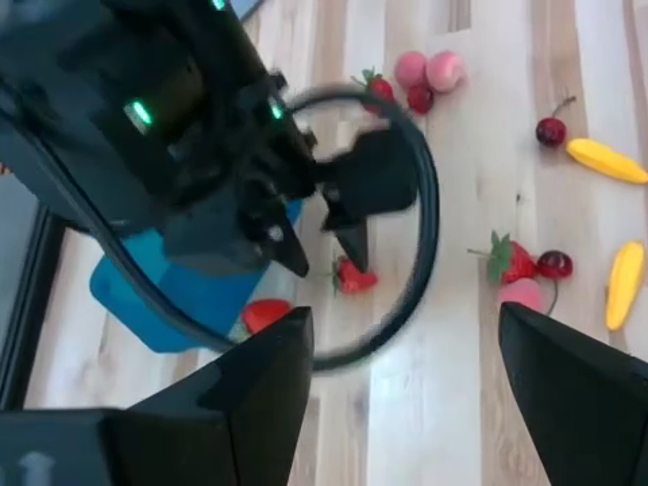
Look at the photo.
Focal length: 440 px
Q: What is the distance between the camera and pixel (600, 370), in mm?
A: 65
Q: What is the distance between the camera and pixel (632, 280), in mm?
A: 283
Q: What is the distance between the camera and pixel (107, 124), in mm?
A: 161
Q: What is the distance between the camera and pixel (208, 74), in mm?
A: 212
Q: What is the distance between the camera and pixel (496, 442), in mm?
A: 303
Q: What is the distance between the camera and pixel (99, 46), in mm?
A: 168
